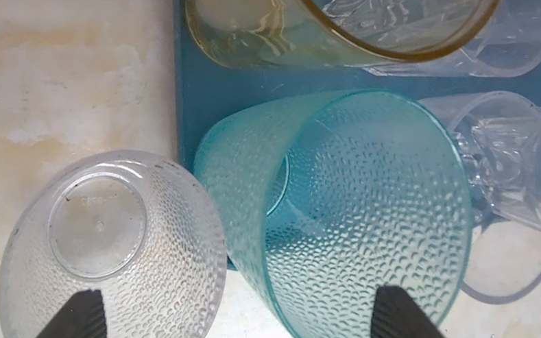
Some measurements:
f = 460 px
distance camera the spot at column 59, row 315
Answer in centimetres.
9.0 centimetres
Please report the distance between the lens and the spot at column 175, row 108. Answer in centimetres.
23.6 centimetres
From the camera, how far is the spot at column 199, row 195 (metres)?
0.168 metres
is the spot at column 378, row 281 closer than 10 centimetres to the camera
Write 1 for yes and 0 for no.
0
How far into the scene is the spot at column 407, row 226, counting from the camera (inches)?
7.4 inches
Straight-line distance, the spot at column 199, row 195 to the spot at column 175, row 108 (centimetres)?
8.1 centimetres
